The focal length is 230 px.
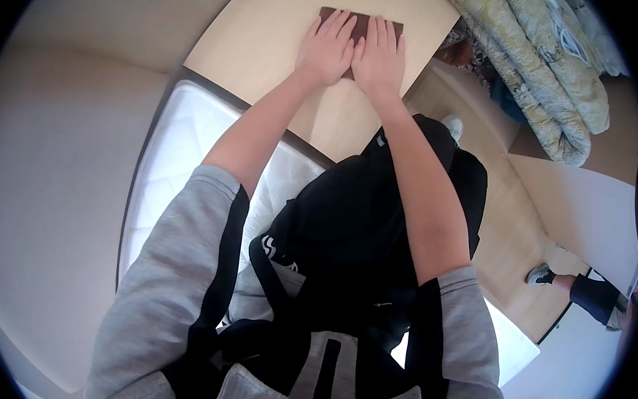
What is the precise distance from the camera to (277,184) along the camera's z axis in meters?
0.403

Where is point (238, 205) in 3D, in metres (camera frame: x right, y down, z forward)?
(-0.071, 0.005, 0.190)

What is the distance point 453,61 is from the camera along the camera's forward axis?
54.9 centimetres

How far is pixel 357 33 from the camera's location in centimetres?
31.2

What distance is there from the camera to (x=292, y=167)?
0.396 m

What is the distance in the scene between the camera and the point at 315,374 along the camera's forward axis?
0.170 m

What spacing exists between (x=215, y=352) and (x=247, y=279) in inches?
8.73

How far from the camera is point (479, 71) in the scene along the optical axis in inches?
24.42

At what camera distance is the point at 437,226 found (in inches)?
7.86

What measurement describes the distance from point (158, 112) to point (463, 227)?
1.856 ft

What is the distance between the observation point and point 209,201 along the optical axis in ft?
0.540

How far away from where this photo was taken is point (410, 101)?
31.53 inches

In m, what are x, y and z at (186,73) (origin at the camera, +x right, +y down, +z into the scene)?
(-0.276, -0.269, 0.358)

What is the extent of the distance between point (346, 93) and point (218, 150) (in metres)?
0.252

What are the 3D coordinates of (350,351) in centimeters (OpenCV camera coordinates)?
(3.4, 15.9, 19.6)

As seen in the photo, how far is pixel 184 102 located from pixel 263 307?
42.1cm
